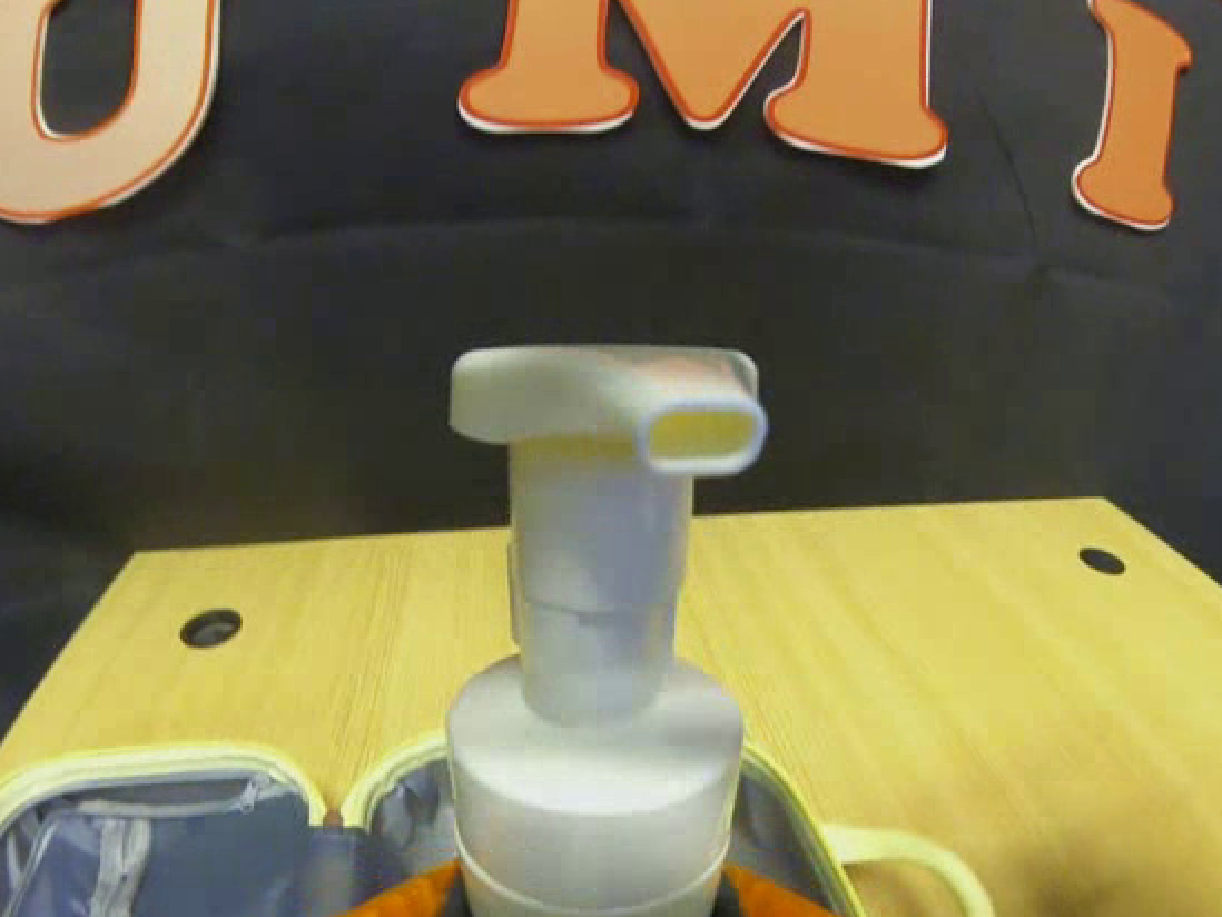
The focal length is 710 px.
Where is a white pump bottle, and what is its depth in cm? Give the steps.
Pixel: (590, 724)
Edge pixels: (448, 716), (742, 720)
Size in pixels = sqrt((742 - 448)^2 + (720 - 716)^2) = 294 px
Real size ≈ 4.1 cm
Depth = focal length * real size / size in pixels = 710 * 4.1 / 294 = 9.9 cm
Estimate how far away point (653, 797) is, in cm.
8.6
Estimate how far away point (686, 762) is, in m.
0.090
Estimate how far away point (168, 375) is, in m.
0.518
